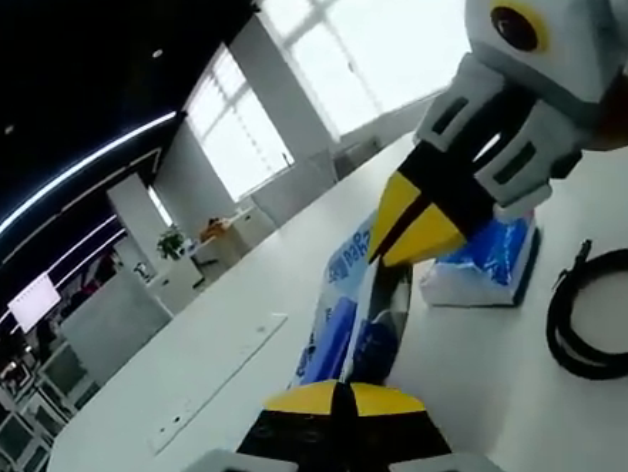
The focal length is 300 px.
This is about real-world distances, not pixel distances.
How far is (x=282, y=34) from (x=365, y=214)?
2693mm

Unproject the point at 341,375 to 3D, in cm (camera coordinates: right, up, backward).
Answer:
(1.1, -6.2, -12.5)

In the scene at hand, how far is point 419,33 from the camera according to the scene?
5.878 feet

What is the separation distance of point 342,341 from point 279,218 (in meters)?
1.336

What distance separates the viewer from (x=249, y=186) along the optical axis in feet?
14.036

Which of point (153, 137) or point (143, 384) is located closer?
point (143, 384)

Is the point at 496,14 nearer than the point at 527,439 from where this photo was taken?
Yes

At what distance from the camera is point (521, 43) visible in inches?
3.20

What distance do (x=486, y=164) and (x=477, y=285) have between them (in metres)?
0.146

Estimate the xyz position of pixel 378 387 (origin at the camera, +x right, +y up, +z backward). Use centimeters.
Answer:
(2.3, -5.6, -10.1)

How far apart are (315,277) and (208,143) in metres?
4.465

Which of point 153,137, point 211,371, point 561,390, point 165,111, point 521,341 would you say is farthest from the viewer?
point 153,137

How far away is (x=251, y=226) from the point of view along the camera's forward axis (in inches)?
136.64

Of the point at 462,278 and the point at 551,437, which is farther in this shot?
the point at 462,278

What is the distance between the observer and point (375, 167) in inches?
48.13

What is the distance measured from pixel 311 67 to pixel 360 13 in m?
0.756

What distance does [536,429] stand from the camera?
115mm

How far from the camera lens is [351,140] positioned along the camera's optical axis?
2.707 metres

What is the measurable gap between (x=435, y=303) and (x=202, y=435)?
1.017 ft

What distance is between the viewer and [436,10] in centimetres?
159.5

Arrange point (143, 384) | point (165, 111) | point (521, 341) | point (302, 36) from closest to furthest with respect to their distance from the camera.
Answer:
point (521, 341) < point (143, 384) < point (302, 36) < point (165, 111)

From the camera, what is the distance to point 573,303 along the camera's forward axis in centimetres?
16.9

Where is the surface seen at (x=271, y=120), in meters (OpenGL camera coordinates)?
(-0.499, 1.273, -3.172)
